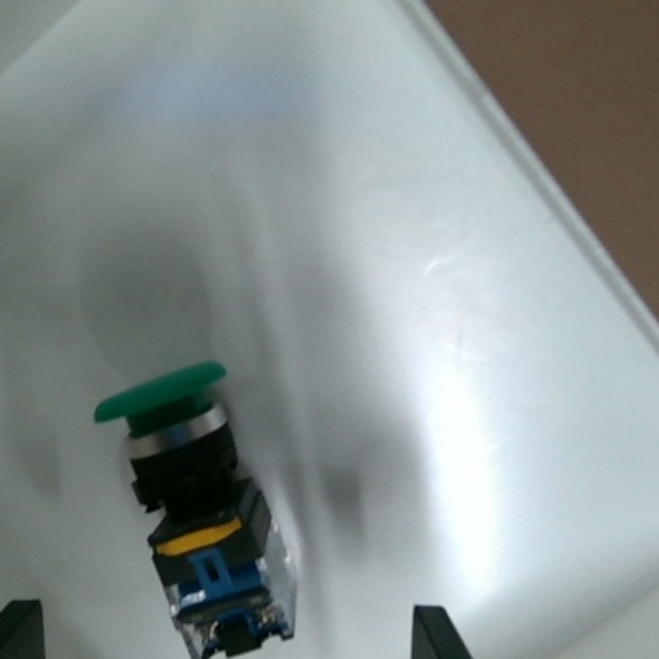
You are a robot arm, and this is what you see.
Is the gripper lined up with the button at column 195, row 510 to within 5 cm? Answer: Yes
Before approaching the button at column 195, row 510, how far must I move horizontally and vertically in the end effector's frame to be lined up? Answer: Move the gripper 1.1 cm left and 2.6 cm up.
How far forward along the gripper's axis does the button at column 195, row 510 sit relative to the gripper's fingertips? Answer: 1.3 cm or so.
